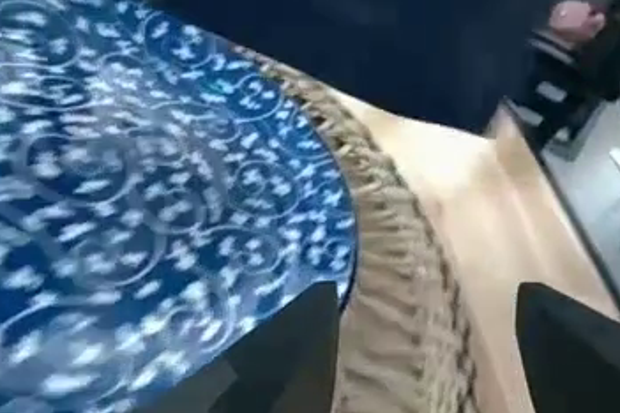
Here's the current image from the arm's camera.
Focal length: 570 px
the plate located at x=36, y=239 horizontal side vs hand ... left
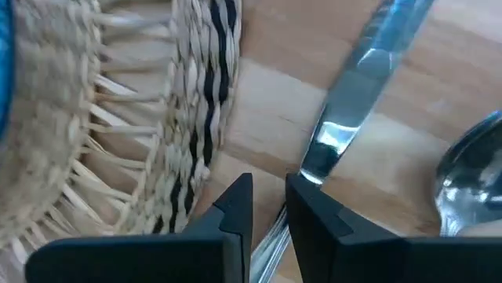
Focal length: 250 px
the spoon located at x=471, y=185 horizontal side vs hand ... right
